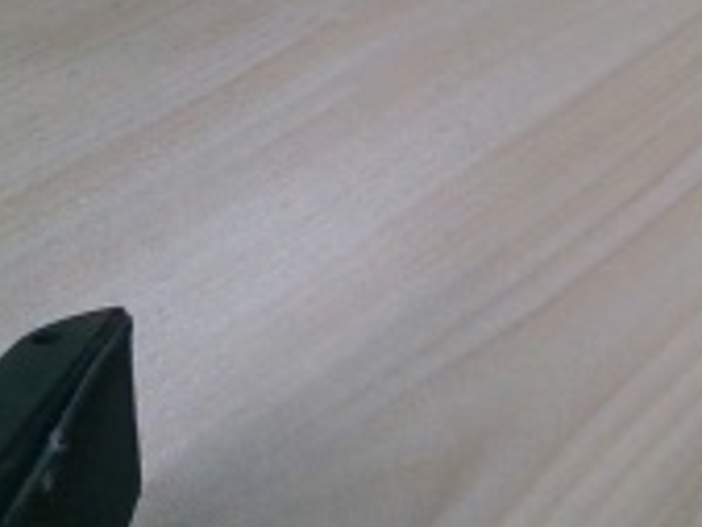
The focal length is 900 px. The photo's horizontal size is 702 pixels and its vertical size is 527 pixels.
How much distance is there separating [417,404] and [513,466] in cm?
1.7

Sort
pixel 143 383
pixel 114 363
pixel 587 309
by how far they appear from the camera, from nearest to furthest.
pixel 114 363 → pixel 143 383 → pixel 587 309

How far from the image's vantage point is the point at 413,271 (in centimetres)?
15.0

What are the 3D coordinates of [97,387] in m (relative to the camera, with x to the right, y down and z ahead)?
(-0.024, 0.012, 0.084)

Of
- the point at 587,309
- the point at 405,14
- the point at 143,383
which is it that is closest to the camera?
the point at 143,383

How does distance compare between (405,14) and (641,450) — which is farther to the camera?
(405,14)

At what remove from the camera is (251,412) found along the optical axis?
0.439ft

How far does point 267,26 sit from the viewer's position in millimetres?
167

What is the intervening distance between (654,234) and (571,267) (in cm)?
1.9

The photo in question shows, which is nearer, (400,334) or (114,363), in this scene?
(114,363)

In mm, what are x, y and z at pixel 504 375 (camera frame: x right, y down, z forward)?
(25, 18, 144)

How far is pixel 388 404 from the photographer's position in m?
0.14

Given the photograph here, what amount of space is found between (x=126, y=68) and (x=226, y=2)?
2.4 centimetres

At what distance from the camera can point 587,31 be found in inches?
7.16

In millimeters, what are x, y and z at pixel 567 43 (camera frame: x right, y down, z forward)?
(42, -43, 179)

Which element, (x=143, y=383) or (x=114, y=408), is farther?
(x=143, y=383)

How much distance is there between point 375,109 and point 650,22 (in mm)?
65

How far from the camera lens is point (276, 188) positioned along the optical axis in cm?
15.2

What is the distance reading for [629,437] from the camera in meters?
0.14

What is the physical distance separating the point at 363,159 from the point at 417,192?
0.43 inches

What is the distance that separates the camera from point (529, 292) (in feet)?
0.50

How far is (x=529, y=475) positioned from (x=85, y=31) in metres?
0.11

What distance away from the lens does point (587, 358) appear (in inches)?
5.84
